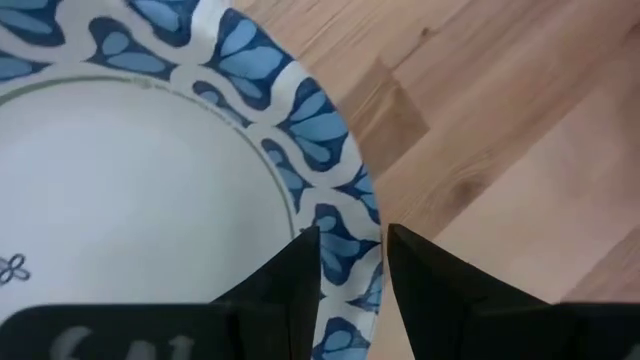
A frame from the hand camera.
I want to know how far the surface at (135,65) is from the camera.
Somewhere near 11.7 centimeters.
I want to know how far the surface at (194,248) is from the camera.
Somewhere near 13.4 centimeters.
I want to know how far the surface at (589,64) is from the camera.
Somewhere near 16.6 centimeters.
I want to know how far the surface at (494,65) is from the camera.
Somewhere near 15.4 centimeters.
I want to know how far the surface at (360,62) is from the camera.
Somewhere near 13.9 centimeters.
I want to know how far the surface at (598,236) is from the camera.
Somewhere near 18.6 centimeters.
